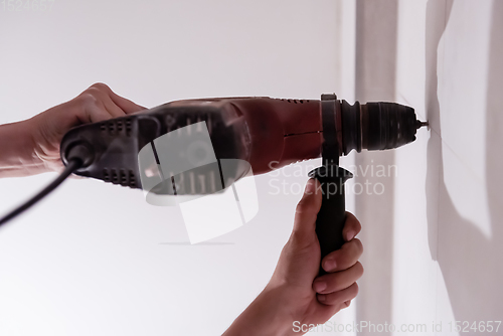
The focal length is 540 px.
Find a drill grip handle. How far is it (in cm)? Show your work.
Location: (331, 208)
Edges: (325, 273), (333, 164)
Size in the image = √((333 - 325)² + (273 - 164)²) = 109 px
Real size ≈ 11.1 cm
Depth = focal length × real size / size in the image = 540 × 11.1 / 109 = 55.0 cm
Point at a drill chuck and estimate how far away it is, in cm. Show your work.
Location: (376, 126)
Edges: (338, 130), (424, 123)
Size in the image = √((424 - 338)² + (130 - 123)²) = 86 px
Real size ≈ 8.5 cm
Depth = focal length × real size / size in the image = 540 × 8.5 / 86 = 53.4 cm
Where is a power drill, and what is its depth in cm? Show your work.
Location: (238, 143)
Edges: (60, 149), (413, 140)
Size in the image = √((413 - 60)² + (149 - 140)²) = 353 px
Real size ≈ 32.0 cm
Depth = focal length × real size / size in the image = 540 × 32.0 / 353 = 49.0 cm
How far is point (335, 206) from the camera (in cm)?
55.3
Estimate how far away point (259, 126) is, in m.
0.499
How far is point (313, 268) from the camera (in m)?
0.579
